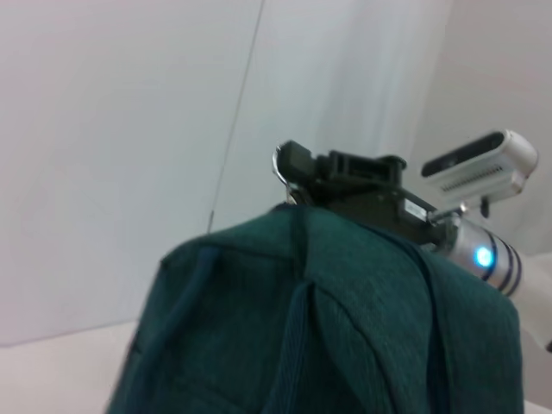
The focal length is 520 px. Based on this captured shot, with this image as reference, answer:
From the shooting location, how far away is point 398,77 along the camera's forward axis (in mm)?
1231

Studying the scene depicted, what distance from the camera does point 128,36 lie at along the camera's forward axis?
514 millimetres

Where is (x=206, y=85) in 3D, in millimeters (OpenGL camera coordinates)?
(-77, 150, -636)

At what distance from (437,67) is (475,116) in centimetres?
17.4

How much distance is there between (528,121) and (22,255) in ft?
4.372

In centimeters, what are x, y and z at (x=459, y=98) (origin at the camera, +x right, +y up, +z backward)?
(52.3, 30.7, -146.7)

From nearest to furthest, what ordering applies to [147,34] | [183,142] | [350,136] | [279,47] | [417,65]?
[147,34] < [183,142] < [279,47] < [350,136] < [417,65]

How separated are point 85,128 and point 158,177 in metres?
0.126

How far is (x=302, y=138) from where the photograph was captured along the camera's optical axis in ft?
2.944

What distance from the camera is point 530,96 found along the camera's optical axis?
141.3 cm

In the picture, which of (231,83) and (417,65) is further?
(417,65)

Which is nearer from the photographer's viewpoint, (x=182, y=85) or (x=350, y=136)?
(x=182, y=85)

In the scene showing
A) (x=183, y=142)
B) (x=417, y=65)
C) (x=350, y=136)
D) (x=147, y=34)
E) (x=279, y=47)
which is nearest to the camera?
(x=147, y=34)

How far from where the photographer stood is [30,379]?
1.473 feet

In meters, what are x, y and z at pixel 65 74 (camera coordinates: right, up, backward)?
(-0.180, 0.119, -0.466)

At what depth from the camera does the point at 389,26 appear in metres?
1.099

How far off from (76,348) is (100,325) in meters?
0.070

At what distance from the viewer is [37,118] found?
1.493 ft

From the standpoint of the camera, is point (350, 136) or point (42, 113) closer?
point (42, 113)

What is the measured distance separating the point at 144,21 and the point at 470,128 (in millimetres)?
1152

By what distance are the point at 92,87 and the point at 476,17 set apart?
1281mm

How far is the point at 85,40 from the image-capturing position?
0.474 m

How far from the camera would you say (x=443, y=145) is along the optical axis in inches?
58.32
